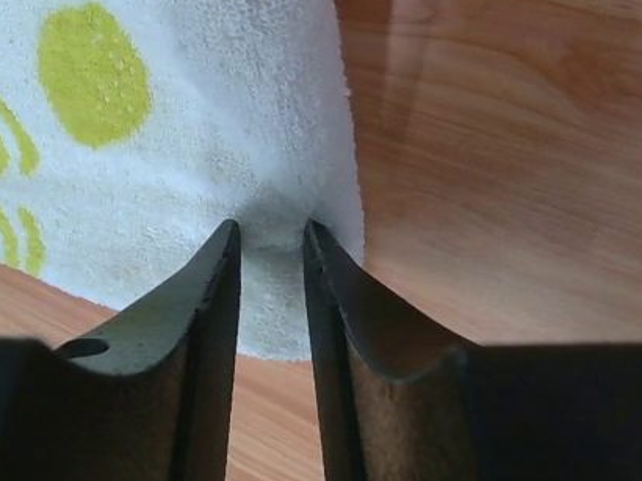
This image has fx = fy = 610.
How far does the towel located at x=63, y=41 sit to either side of the jaws in millimeters? A rough figure will do. Leave out the unit. Count right as positive. Answer: -46
I need the approach-axis distance from the fingertips to the towel located at x=63, y=41. (Unit: millimeters) A rough figure will do. Leave out the unit. Answer: 24
